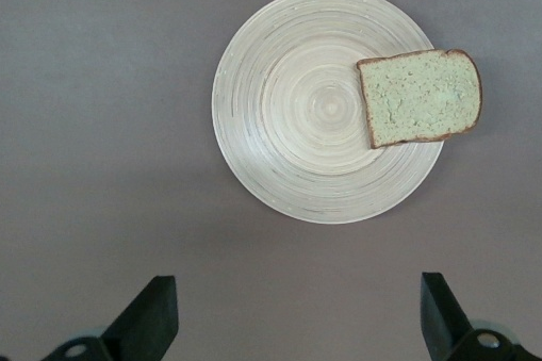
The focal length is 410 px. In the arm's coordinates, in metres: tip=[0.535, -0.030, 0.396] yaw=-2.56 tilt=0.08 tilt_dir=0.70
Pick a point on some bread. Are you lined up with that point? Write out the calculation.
Bread: pixel (422, 95)
Spot straight below the gripper: (342, 143)
Offset right in the picture ≈ 0.100 m
Offset up in the picture ≈ 0.063 m
Picture right, in the arm's axes = (cos(yaw), sin(yaw)) = (cos(-2.56), sin(-2.56)) = (-0.836, -0.549)
Picture up, in the arm's axes = (-sin(yaw), cos(yaw)) = (0.549, -0.836)
Move = offset right × picture right + offset up × picture up = 0.100 × (-0.836, -0.549) + 0.063 × (0.549, -0.836) = (-0.049, -0.108) m
Target = tip + move = (0.535, -0.030) + (-0.049, -0.108) = (0.486, -0.138) m
Length of the move = √((-0.049)² + (-0.108)²) = 0.119 m
Lined up (within 0.02 m)? 0.119 ≥ 0.02, so no
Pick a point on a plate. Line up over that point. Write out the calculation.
Plate: pixel (289, 116)
Spot straight below the gripper: (342, 143)
Offset right in the picture ≈ -0.070 m
Offset up in the picture ≈ 0.038 m
Picture right, in the arm's axes = (cos(yaw), sin(yaw)) = (cos(-2.56), sin(-2.56)) = (-0.836, -0.549)
Picture up, in the arm's axes = (-sin(yaw), cos(yaw)) = (0.549, -0.836)
Move = offset right × picture right + offset up × picture up = -0.070 × (-0.836, -0.549) + 0.038 × (0.549, -0.836) = (0.079, 0.007) m
Target = tip + move = (0.535, -0.030) + (0.079, 0.007) = (0.614, -0.023) m
Length of the move = √(0.079² + 0.007²) = 0.079 m
Lined up to begin with (within 0.02 m)? 0.079 ≥ 0.02, so no
